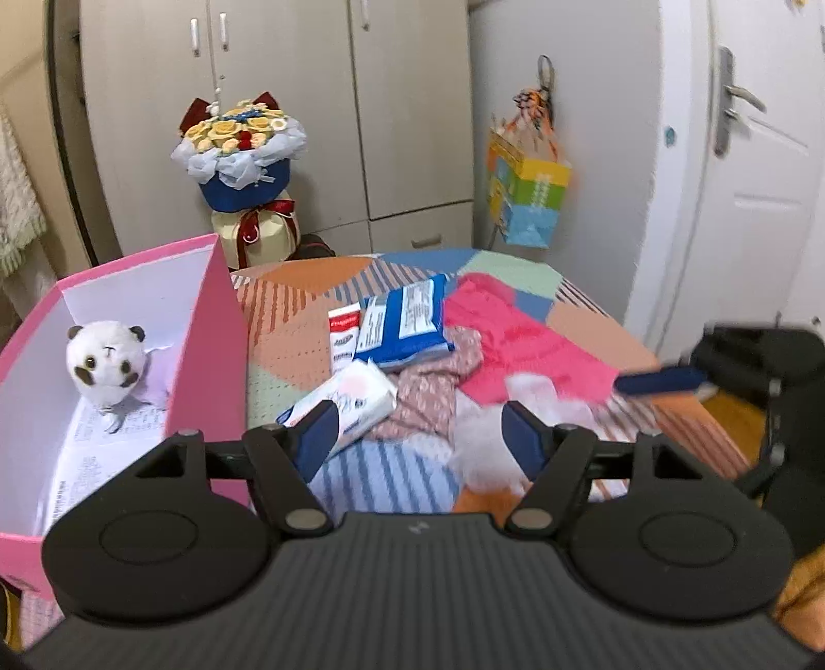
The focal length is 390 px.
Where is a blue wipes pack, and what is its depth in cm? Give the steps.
Position in the image: (408, 325)
Endpoints: (358, 339), (442, 314)
Size in pixels = sqrt((442 - 358)**2 + (339 - 314)**2) = 88 px
Physical size ~ 7.3 cm
Distance = focal length * physical size / size in pixels = 390 * 7.3 / 88 = 32.4 cm
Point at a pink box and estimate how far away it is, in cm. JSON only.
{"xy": [207, 320], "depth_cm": 23.1}
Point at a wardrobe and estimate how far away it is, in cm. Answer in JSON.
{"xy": [413, 103], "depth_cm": 95.2}
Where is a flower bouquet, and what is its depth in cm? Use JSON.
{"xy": [243, 155], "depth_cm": 61.0}
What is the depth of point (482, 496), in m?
0.225
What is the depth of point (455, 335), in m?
0.313
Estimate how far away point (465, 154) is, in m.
1.096
